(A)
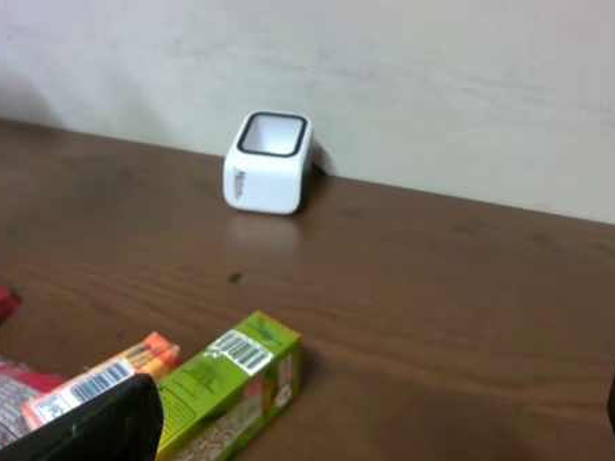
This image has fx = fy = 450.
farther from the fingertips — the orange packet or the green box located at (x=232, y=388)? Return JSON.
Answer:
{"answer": "orange packet"}
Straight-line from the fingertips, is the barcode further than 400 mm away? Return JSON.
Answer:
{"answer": false}
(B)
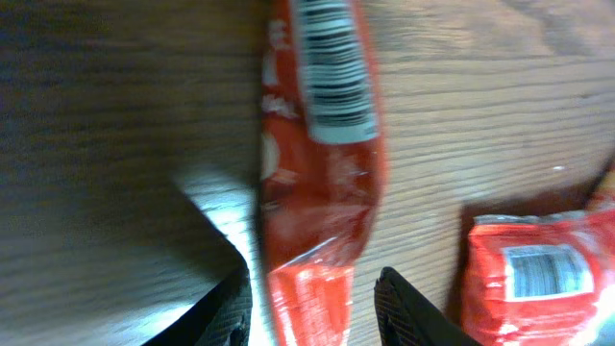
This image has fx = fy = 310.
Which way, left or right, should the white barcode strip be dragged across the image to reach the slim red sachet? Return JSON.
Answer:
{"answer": "left"}
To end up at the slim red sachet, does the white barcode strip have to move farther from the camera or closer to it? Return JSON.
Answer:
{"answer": "closer"}
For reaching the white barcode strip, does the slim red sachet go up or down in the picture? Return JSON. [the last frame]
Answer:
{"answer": "down"}
